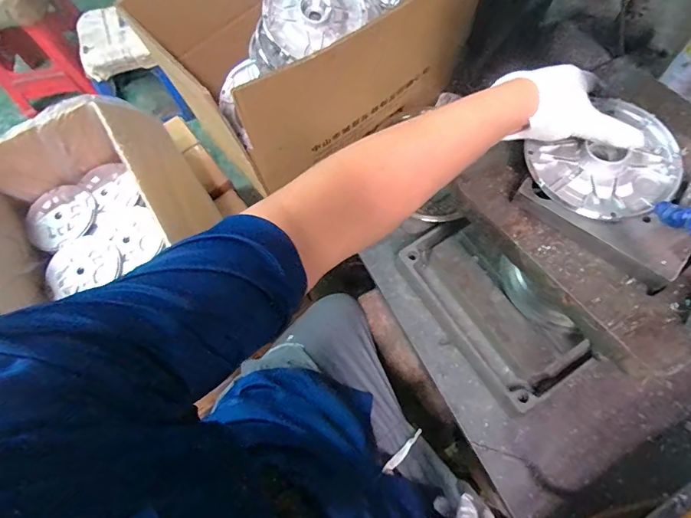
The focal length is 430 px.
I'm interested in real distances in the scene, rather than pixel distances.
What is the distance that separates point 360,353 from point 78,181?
26.17 inches

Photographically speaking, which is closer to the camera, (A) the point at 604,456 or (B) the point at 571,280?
(B) the point at 571,280

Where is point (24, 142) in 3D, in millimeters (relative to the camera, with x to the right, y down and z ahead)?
(-562, -204, 753)

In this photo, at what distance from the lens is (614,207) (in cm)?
39.2

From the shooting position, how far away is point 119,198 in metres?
0.847

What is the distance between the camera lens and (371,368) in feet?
2.406

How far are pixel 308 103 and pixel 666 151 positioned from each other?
44.3cm

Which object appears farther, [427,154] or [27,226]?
[27,226]

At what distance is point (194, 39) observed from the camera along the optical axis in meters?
0.715

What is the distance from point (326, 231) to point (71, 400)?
207 mm

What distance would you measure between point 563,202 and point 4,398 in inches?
16.87

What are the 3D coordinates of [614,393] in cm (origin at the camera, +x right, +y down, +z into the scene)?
(40.2, 20.1, 64.4)

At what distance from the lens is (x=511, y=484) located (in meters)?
0.610

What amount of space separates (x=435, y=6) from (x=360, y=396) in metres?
0.583

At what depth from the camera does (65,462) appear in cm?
18.9

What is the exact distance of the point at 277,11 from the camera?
0.574 metres

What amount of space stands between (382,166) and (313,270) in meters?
0.103

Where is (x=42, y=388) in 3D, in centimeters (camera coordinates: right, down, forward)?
(-13.8, 5.9, 19.6)

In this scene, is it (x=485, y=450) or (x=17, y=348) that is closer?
(x=17, y=348)

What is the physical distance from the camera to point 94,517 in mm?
187

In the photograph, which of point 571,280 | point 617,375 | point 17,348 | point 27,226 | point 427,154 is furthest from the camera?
point 27,226

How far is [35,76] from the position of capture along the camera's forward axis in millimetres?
1743

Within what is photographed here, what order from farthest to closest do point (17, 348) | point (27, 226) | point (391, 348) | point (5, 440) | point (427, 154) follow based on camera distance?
point (391, 348) > point (27, 226) > point (427, 154) > point (17, 348) > point (5, 440)
